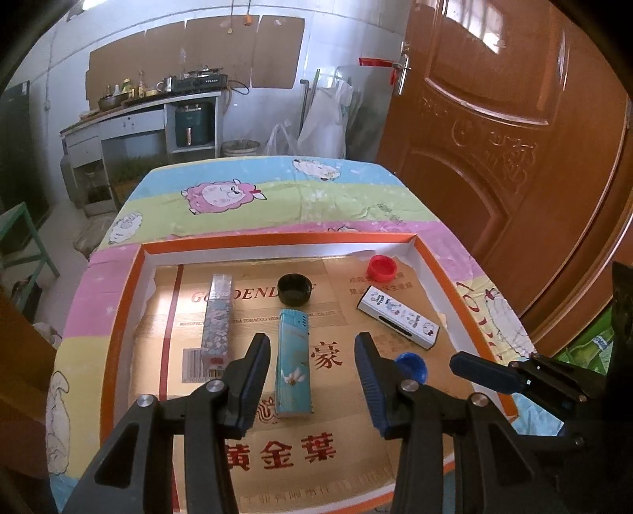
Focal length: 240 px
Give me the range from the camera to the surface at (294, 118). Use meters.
Approximately 1.62 m
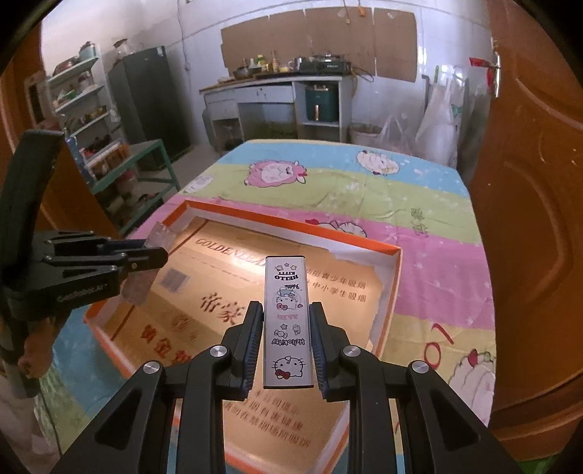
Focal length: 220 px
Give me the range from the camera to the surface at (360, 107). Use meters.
Approximately 1.50 m
